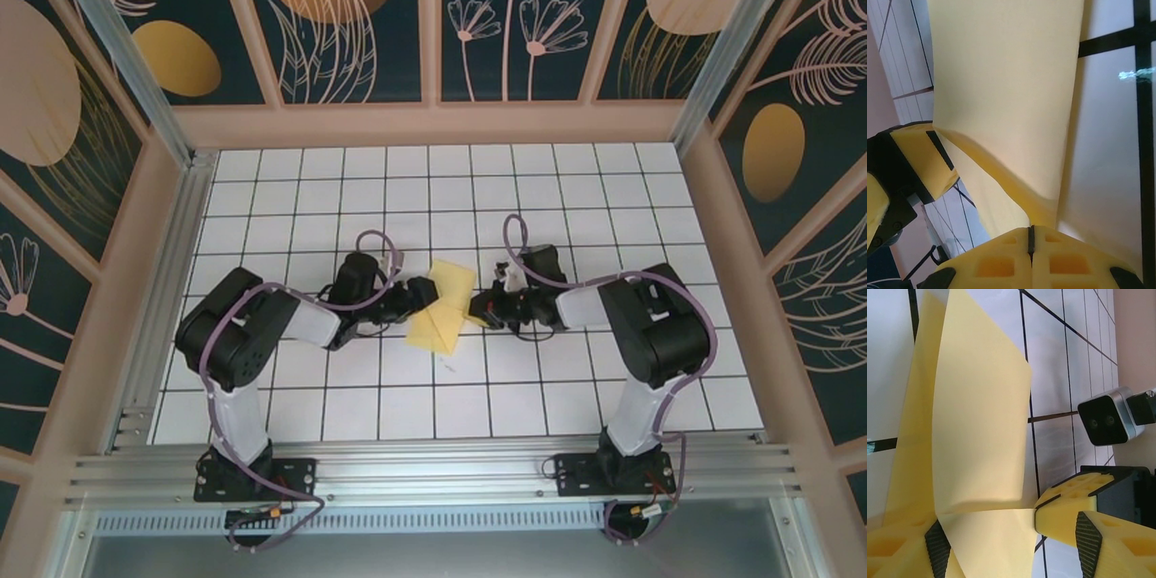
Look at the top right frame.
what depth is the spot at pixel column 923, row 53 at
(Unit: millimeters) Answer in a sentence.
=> The spot at pixel column 923, row 53 appears at a camera distance of 221 mm.
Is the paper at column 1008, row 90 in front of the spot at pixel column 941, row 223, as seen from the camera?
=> Yes
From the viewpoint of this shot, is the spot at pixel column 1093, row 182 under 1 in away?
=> No
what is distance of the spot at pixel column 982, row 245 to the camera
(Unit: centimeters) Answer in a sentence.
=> In camera coordinates, the spot at pixel column 982, row 245 has a depth of 7.6 cm.
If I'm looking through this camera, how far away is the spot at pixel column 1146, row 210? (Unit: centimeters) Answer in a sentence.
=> The depth of the spot at pixel column 1146, row 210 is 6.2 cm.
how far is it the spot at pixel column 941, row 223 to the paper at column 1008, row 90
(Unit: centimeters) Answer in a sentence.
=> The real-world distance between the spot at pixel column 941, row 223 and the paper at column 1008, row 90 is approximately 39.5 cm.
